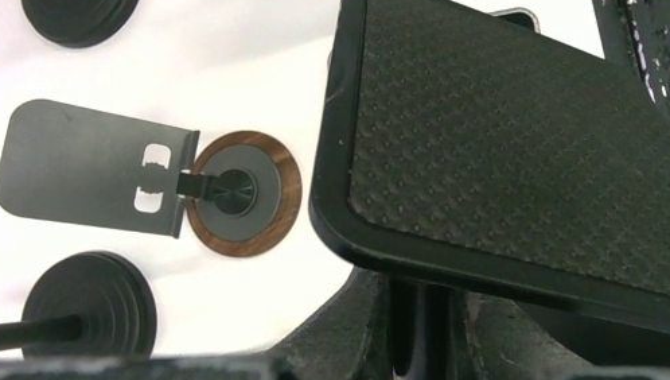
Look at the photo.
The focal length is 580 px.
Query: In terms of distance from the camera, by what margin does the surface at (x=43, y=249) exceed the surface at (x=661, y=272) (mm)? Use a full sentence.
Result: Compared with the surface at (x=661, y=272), the surface at (x=43, y=249) is farther from the lens by 440 mm.
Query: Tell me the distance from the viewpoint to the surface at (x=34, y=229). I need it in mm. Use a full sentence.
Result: The camera sees the surface at (x=34, y=229) at a depth of 520 mm.
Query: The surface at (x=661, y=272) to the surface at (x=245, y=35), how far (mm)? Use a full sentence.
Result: Between the surface at (x=661, y=272) and the surface at (x=245, y=35), the distance is 427 mm.
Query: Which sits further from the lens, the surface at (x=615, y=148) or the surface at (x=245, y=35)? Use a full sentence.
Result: Of the pair the surface at (x=245, y=35) and the surface at (x=615, y=148), the one farther out is the surface at (x=245, y=35).
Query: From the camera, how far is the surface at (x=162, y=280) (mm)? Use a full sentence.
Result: The camera depth at the surface at (x=162, y=280) is 467 mm.
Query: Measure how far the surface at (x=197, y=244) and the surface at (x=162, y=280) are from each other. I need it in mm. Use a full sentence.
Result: The surface at (x=162, y=280) lies at a distance from the surface at (x=197, y=244) of about 40 mm.
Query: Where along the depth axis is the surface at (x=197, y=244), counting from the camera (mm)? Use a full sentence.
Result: From the look of it, the surface at (x=197, y=244) is 459 mm from the camera.
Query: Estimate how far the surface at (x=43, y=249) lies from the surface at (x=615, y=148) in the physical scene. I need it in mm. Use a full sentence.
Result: A straight line from the surface at (x=615, y=148) to the surface at (x=43, y=249) would be 509 mm long.
